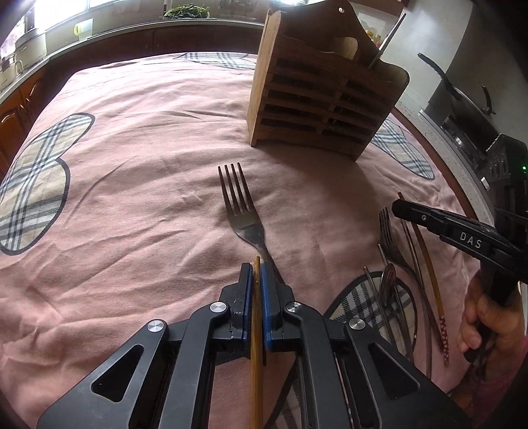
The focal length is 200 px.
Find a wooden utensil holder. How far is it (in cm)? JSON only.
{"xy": [312, 97], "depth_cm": 15.8}
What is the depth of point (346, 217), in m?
0.17
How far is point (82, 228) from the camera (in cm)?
11.2
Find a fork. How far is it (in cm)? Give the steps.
Position in the image: (243, 215)
Endpoints: (234, 230), (261, 220)
Size in the image = √((261 - 234)² + (230 - 220)²) = 29 px
True size ≈ 2.2 cm
Distance from the camera = focal length × true size / size in the image = 200 × 2.2 / 29 = 15.2 cm
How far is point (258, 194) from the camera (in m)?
0.17
